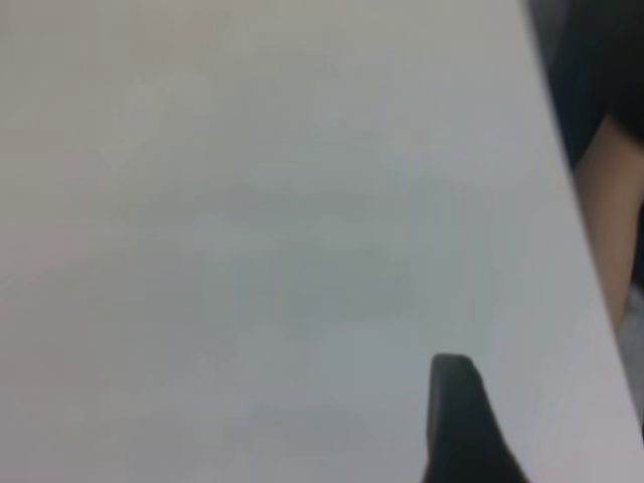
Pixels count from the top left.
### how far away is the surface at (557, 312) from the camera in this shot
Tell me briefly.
The camera is separated from the surface at (557, 312) by 0.468 m.

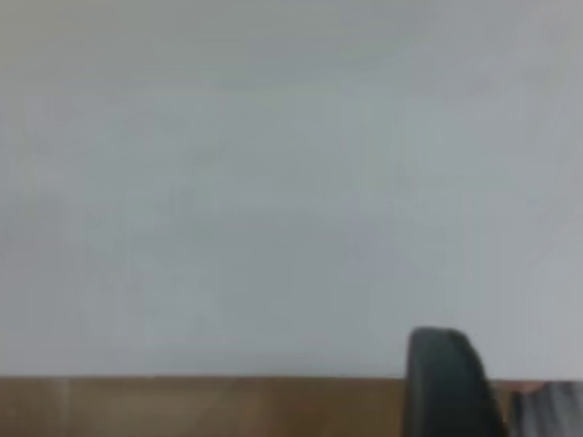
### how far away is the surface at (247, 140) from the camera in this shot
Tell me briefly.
The camera is separated from the surface at (247, 140) by 0.407 m.

